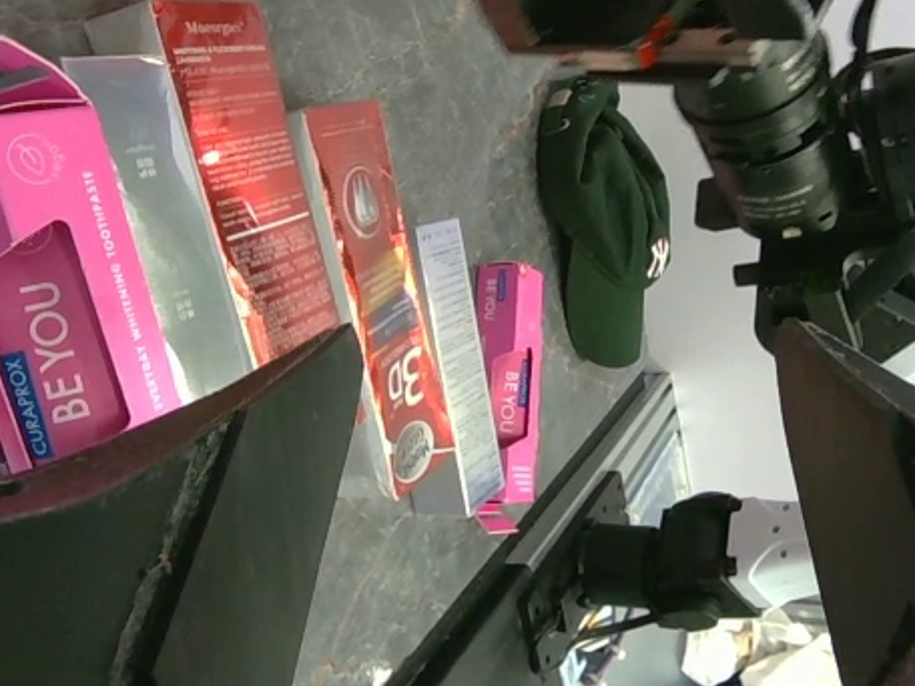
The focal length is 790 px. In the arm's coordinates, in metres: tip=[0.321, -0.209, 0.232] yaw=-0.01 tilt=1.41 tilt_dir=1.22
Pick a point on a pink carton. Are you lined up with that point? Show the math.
Pink carton: pixel (23, 199)
Going straight down, the gripper lands at: (42, 390)
Error right in the image ≈ -0.024 m
Error up in the image ≈ 0.046 m
Image right, in the arm's axes = (cos(yaw), sin(yaw)) = (cos(-0.01), sin(-0.01)) = (1.000, -0.010)
Image up, in the arm's axes = (-sin(yaw), cos(yaw)) = (0.010, 1.000)
Move = error right * image right + error up * image up = -0.024 * (1.000, -0.010) + 0.046 * (0.010, 1.000) = (-0.024, 0.046) m
New position = tip + move = (0.321, -0.209) + (-0.024, 0.046) = (0.297, -0.163) m
Distance to move = sqrt((-0.024)^2 + 0.046^2) = 0.052 m
Lined up (within 0.02 m)? 0.052 >= 0.02, so no
